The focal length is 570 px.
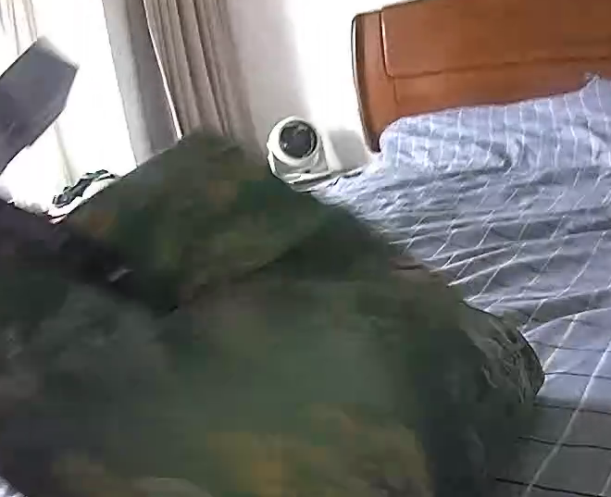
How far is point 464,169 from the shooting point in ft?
4.65

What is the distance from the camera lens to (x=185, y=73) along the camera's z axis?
2.39 meters

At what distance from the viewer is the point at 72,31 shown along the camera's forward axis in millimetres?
2404

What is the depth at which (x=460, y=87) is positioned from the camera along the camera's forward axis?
1822 millimetres

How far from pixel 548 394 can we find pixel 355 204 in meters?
0.87

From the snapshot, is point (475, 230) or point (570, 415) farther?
point (475, 230)

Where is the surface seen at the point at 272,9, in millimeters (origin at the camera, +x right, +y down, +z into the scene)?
(-178, -1065, 2368)

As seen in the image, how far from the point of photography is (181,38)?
237.4 cm

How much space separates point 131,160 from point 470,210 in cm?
177.4

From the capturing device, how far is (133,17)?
2295 millimetres

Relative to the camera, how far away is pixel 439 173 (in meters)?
1.42

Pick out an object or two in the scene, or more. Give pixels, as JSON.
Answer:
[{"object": "bunched green patterned satin garment", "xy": [221, 384]}]

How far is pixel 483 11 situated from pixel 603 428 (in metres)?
1.72

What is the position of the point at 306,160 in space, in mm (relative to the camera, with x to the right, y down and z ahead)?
(-1, -361, 2313)

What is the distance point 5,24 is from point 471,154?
2368mm

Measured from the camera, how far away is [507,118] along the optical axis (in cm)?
152.5

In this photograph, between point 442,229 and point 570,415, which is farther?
point 442,229
